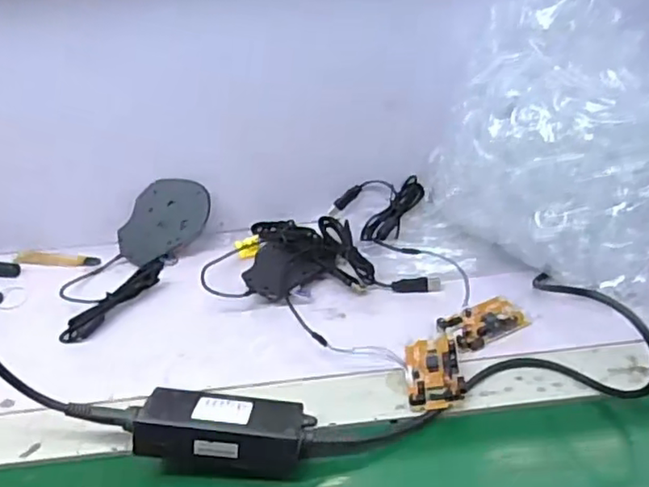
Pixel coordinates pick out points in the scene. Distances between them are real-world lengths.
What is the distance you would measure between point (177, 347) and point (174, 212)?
167 mm

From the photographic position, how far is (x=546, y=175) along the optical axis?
0.54 metres

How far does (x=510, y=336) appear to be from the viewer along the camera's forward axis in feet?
1.77

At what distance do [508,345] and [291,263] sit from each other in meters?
0.22

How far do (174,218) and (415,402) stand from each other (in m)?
0.34

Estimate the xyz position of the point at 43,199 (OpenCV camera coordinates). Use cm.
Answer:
(-32.1, -5.0, 71.7)

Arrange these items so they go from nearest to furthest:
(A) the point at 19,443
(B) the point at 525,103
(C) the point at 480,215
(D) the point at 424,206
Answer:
(A) the point at 19,443 < (B) the point at 525,103 < (C) the point at 480,215 < (D) the point at 424,206

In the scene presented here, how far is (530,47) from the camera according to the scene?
547mm

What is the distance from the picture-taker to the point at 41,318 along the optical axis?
62.3 cm

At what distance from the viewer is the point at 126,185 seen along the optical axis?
740 mm

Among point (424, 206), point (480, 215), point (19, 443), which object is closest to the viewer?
point (19, 443)

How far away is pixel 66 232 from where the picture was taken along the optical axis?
2.367 feet

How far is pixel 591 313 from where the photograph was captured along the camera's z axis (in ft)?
1.90

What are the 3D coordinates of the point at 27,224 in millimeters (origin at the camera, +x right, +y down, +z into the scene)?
(-337, -22, 710)

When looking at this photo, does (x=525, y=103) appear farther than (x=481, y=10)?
No

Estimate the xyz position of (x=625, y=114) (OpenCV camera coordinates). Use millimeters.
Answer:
(245, -105, 510)

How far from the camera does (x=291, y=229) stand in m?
0.67

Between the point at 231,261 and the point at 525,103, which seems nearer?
the point at 525,103

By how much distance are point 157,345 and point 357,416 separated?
0.663 feet

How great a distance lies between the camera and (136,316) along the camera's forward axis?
1.977 feet

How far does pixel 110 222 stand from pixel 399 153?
13.53 inches

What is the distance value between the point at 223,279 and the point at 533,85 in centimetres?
34.3

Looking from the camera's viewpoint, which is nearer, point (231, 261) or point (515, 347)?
point (515, 347)
